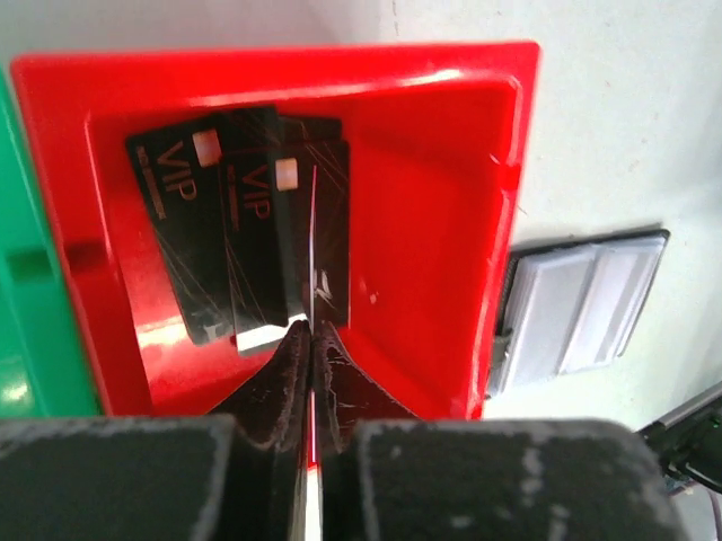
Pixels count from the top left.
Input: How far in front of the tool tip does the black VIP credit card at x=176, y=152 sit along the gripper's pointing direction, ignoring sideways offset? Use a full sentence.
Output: Along the gripper's pointing direction, the black VIP credit card at x=176, y=152 lies ahead of the fingertips by 53 millimetres.
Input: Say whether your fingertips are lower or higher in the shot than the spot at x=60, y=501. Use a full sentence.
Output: In the shot, the fingertips appear higher than the spot at x=60, y=501.
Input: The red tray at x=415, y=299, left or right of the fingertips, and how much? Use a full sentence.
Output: To be in line with the red tray, the fingertips should slide 39 millimetres to the right.
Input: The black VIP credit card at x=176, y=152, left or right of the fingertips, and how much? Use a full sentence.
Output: Compared with the fingertips, the black VIP credit card at x=176, y=152 sits off to the side by 46 millimetres to the left.
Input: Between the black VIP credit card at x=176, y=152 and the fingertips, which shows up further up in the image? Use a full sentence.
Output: The black VIP credit card at x=176, y=152 is further up in the image.
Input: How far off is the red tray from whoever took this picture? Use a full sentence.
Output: The red tray has a depth from the camera of 183 millimetres.
